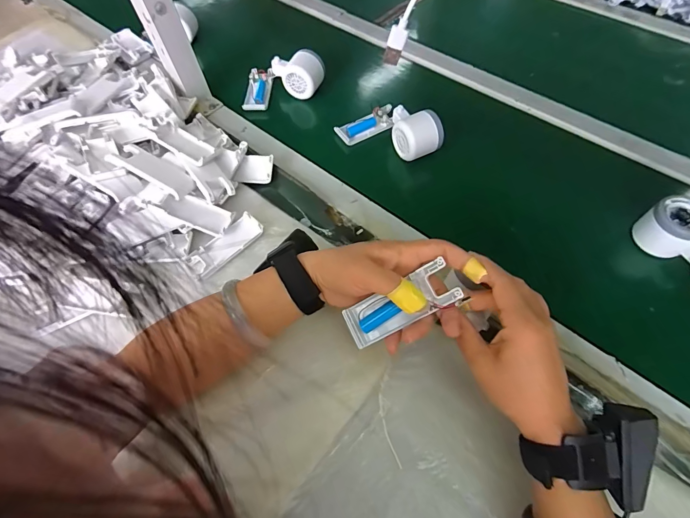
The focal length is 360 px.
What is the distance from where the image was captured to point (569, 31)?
0.669 m

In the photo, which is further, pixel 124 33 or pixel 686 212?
pixel 124 33

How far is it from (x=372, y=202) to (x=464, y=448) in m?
0.311

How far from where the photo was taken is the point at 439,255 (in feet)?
1.005

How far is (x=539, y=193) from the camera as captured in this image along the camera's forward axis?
1.887 ft

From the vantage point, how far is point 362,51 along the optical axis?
69.2cm

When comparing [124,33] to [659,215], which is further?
[124,33]

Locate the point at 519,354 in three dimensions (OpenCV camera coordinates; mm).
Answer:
(130, 71, 264)

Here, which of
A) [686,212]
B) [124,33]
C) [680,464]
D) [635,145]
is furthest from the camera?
[124,33]

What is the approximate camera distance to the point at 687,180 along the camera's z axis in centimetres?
49.0

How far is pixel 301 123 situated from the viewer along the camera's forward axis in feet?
2.120

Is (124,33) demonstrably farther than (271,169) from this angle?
Yes

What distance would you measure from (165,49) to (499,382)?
0.609 metres

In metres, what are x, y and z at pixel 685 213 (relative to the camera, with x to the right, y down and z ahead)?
(0.390, -0.052, 0.409)

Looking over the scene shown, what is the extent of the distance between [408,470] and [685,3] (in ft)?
3.049

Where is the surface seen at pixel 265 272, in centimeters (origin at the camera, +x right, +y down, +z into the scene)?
(-7.6, 1.3, 34.2)

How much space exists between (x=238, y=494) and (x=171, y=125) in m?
0.460

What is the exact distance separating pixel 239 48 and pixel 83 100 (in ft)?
1.349

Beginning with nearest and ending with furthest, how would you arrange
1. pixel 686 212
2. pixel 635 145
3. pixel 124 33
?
pixel 686 212, pixel 635 145, pixel 124 33

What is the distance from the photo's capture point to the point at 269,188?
511mm

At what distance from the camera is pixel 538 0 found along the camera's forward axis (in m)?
0.737

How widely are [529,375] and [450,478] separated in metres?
0.137

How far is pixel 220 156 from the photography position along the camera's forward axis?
1.614 feet
